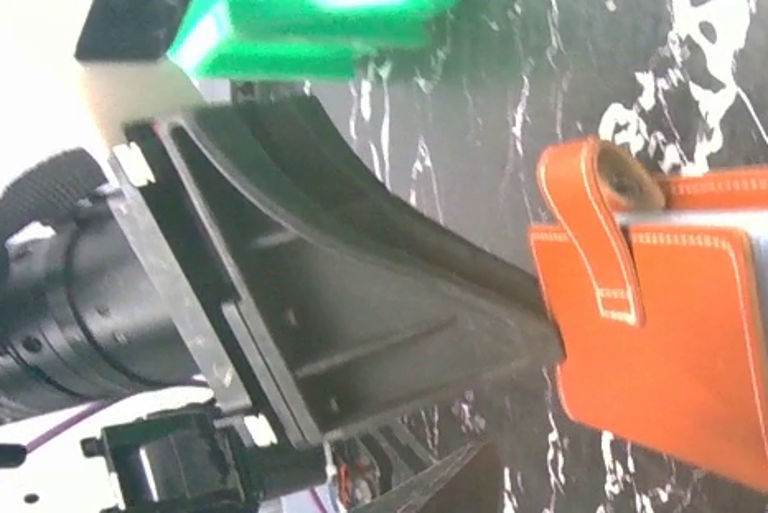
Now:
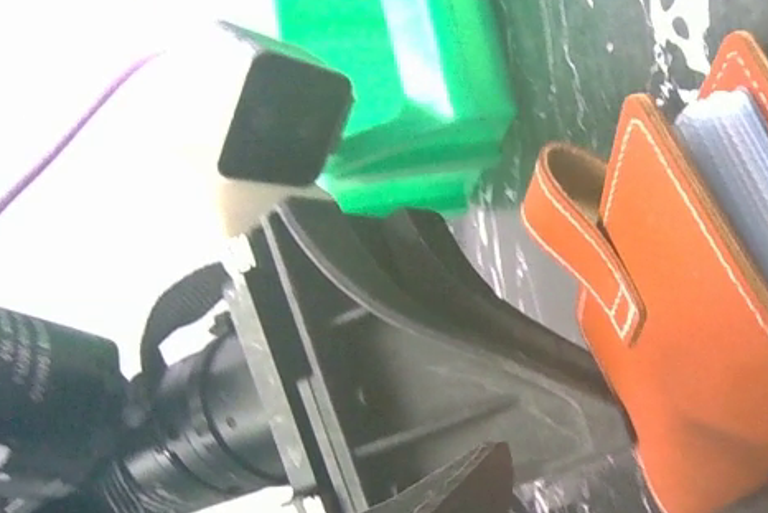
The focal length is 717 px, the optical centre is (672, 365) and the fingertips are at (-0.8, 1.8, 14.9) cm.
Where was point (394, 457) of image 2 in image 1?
[334, 376]
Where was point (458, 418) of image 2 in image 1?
[397, 338]
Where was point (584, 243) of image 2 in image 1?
[602, 237]
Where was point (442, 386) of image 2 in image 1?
[378, 307]
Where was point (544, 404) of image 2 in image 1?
[482, 323]
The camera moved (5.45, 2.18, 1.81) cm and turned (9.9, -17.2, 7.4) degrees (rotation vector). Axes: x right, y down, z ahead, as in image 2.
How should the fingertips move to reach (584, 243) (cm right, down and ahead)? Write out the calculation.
Same point in image 1: (602, 237)
Lens distortion: small
Corrected for the turn = (602, 237) rotated by (-9.9, 17.2, -7.4) degrees = (811, 358)
Shift in x = 811 - 584 = 227 px
Pixels from centre = 811 - 672 = 139 px
Depth = (focal length × move right - pixels from centre × move ahead) / shift = (717 × 5.45 - 139 × 1.81) / 227 = (3907.65 - 251.59) / 227 = 3656.06 / 227 = 16.1 cm
Right of the camera = (x - centre x) × depth / focal length = (584 - 672) × 16.1 / 717 = -2.0 cm
Down from the camera = (y - centre y) × depth / focal length = (243 - 365) × 16.1 / 717 = -2.7 cm
Offset = (right, down, depth) - fingertips = (-2.0, -2.7, 16.1) - (-0.8, 1.8, 14.9) = (-1.2, -4.5, 1.2) cm
If I closed now, would that point be between the fingertips? no
